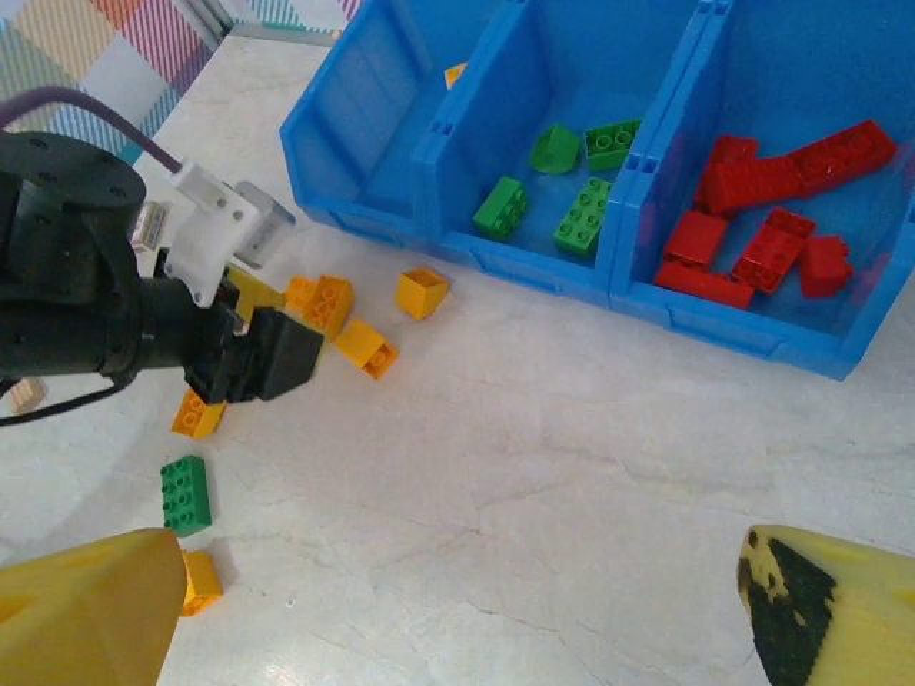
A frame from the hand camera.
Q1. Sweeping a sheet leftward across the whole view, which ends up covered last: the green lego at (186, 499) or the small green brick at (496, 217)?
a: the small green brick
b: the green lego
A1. b

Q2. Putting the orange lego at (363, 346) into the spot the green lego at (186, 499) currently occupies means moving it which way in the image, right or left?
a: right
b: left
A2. b

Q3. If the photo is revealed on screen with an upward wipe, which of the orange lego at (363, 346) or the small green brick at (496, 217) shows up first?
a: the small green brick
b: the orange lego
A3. b

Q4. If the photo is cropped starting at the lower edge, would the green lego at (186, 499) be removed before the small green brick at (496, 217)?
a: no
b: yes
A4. b

